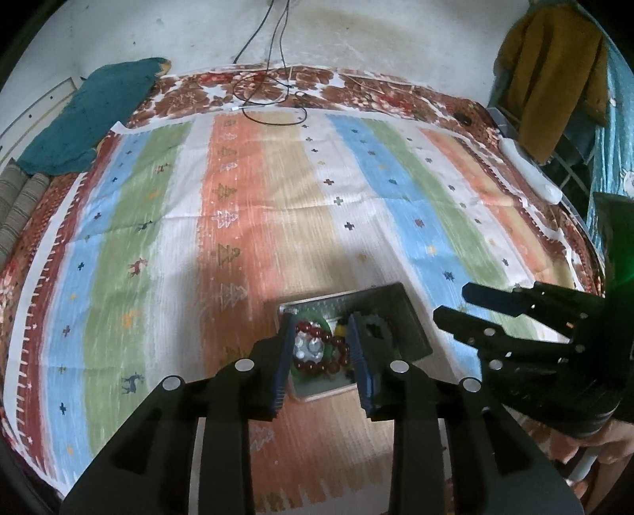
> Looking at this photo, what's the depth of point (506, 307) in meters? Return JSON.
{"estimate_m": 0.139}
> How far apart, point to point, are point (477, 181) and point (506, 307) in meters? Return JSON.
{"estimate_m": 0.618}
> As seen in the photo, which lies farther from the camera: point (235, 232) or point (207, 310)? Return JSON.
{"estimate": "point (235, 232)"}
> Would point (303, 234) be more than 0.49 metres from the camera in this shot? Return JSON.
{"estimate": false}
